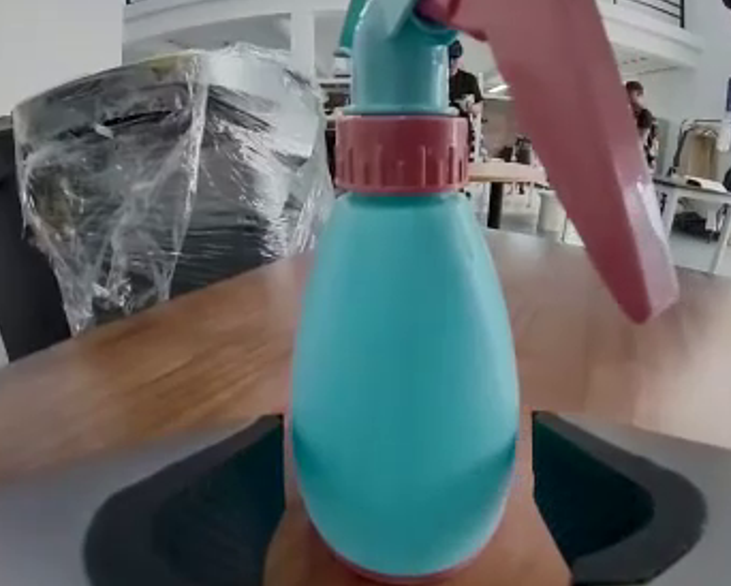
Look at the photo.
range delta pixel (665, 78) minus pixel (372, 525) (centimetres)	250.9
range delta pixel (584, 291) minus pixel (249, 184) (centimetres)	-18.0
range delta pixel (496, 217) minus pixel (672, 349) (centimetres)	144.3
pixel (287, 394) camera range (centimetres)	19.6
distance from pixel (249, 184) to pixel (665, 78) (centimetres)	526.3
